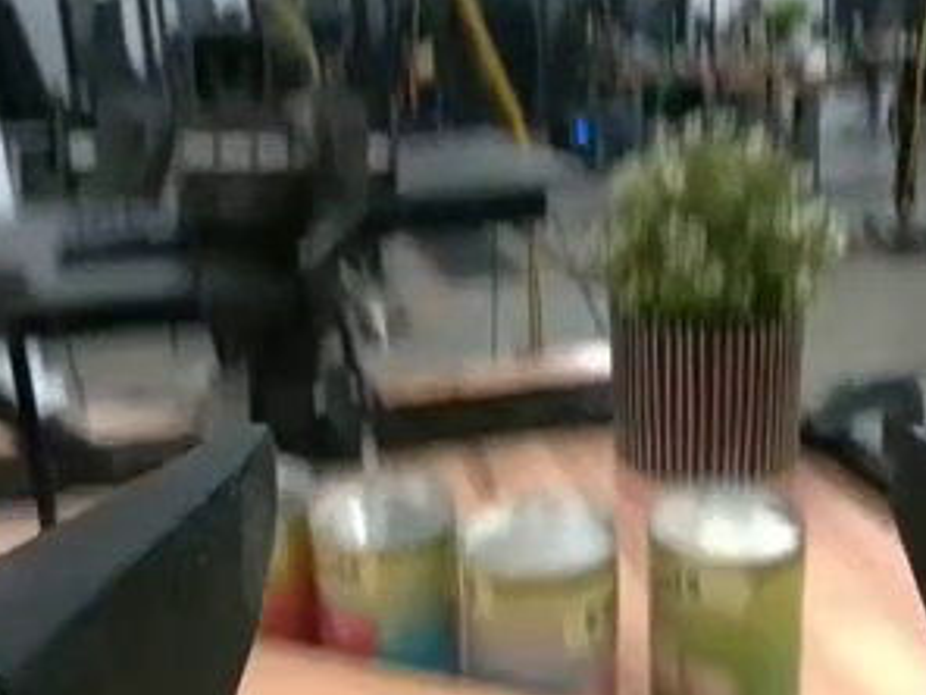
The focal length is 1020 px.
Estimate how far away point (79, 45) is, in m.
3.801
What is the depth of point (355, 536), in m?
0.433
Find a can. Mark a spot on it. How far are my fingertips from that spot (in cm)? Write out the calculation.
Where the fingertips would meet: pixel (604, 458), depth ≈ 10.9 cm
Can: pixel (724, 530), depth ≈ 41.8 cm
Ahead = object depth − fingertip depth = 41.8 − 10.9 = 30.9 cm
Right of the fingertips ≈ 8.0 cm
Down from the fingertips ≈ 8.3 cm
Total distance = √(ahead² + right² + down²) = √(30.9² + 8.0² + 8.3²) = 33.0 cm
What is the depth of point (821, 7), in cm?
447.6
